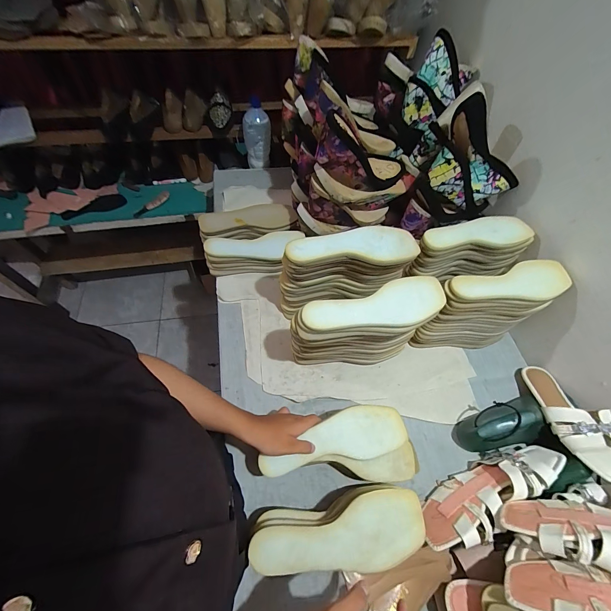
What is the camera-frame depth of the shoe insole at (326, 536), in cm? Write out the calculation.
Edge pixels: (247, 554), (424, 518)
Physical size across the view ~ 24.8 cm
Apparent size = sqrt((424 - 247)**2 + (554 - 518)**2) = 181 px
Focal length ~ 290 px
Distance from the camera = focal length * physical size / apparent size = 290 * 24.8 / 181 = 39.7 cm
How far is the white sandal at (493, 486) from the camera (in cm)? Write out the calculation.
Edge pixels: (425, 535), (566, 457)
Physical size across the view ~ 27.8 cm
Apparent size = sqrt((566 - 425)**2 + (535 - 457)**2) = 161 px
Distance from the camera = focal length * physical size / apparent size = 290 * 27.8 / 161 = 50.1 cm
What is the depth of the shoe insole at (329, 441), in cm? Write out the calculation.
Edge pixels: (258, 456), (414, 463)
Physical size across the view ~ 25.6 cm
Apparent size = sqrt((414 - 258)**2 + (463 - 456)**2) = 156 px
Distance from the camera = focal length * physical size / apparent size = 290 * 25.6 / 156 = 47.6 cm
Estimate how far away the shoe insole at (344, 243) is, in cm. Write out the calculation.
Edge pixels: (285, 247), (419, 247)
Physical size across the view ~ 24.9 cm
Apparent size = 419 - 285 = 134 px
Distance from the camera = focal length * physical size / apparent size = 290 * 24.9 / 134 = 53.9 cm
